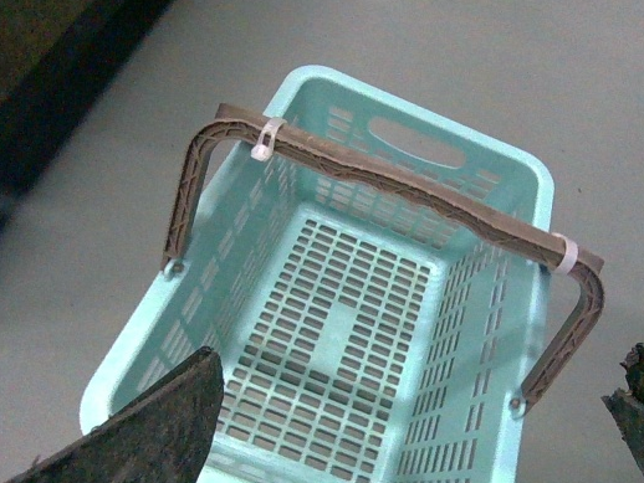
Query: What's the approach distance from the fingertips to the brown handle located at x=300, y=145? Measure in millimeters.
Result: 207 millimeters
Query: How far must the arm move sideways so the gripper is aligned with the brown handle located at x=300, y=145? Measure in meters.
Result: 0.051 meters to the left
